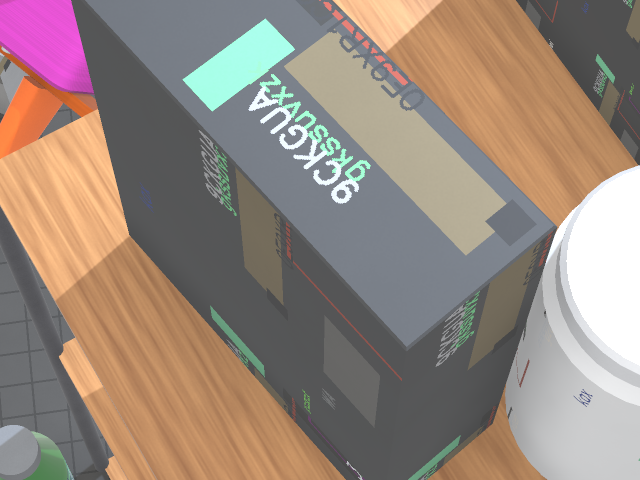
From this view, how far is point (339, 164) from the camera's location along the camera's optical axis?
1.650 ft

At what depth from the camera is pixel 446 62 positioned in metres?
0.738

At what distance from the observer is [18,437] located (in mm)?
996

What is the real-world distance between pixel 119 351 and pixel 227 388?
1.81 inches

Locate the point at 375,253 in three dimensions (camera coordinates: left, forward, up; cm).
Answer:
(-1.6, 49.2, -0.4)

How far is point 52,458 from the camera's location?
3.355 ft

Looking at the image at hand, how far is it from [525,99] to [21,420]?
0.537m

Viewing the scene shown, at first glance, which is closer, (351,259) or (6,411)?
(351,259)

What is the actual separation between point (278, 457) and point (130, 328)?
0.263 feet

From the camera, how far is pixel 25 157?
28.34 inches

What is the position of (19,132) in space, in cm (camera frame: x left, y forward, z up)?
(13.8, 79.1, 4.9)

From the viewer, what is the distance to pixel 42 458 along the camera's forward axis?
1.011 meters

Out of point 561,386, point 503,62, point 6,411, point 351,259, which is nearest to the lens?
point 351,259

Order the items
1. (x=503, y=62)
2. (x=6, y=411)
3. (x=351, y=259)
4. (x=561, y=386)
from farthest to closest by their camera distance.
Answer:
(x=6, y=411) → (x=503, y=62) → (x=561, y=386) → (x=351, y=259)

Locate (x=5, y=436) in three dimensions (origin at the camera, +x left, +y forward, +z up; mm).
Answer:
(182, 996, -114)

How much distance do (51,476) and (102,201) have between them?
352 mm

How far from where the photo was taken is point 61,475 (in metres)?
1.030

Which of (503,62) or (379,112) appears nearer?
(379,112)

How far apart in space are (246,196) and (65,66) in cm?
27.6

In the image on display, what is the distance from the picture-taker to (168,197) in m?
0.601

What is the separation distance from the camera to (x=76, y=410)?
39.74 inches

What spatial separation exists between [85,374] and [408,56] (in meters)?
0.286

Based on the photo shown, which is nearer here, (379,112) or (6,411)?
(379,112)
